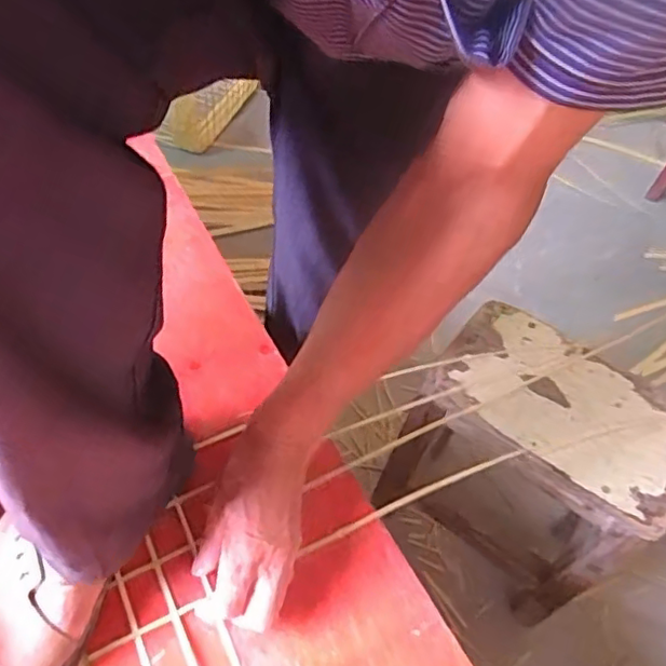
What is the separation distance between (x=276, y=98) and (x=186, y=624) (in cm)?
39.5

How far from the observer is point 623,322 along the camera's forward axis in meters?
1.545

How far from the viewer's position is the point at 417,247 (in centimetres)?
37.2

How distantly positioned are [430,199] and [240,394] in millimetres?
323

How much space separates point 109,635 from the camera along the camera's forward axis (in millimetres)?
455

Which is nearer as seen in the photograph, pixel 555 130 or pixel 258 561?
pixel 555 130

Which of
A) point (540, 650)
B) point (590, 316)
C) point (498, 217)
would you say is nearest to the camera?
point (498, 217)

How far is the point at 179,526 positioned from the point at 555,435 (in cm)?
49.1

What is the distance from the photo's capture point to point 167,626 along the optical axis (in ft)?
1.531

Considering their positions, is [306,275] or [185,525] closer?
[185,525]

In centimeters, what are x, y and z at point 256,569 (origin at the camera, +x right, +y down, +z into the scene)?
(-5.4, 16.2, 44.0)

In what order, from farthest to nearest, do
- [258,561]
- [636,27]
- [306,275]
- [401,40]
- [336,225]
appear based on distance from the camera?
[306,275]
[336,225]
[258,561]
[401,40]
[636,27]

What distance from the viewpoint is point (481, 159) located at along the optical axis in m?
0.317

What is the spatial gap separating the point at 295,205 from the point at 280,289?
138mm

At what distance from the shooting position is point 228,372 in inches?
24.57

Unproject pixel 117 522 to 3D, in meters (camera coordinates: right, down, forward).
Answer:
(-0.140, 0.123, 0.407)

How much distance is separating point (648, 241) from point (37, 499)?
173.3cm

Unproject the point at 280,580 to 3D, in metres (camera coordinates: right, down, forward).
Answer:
(-0.038, 0.171, 0.446)

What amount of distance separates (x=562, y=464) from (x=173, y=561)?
1.597 ft

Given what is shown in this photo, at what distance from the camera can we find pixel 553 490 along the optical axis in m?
0.797

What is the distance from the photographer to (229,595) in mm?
444

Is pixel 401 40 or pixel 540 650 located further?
pixel 540 650

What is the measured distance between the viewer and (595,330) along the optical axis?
154.5cm
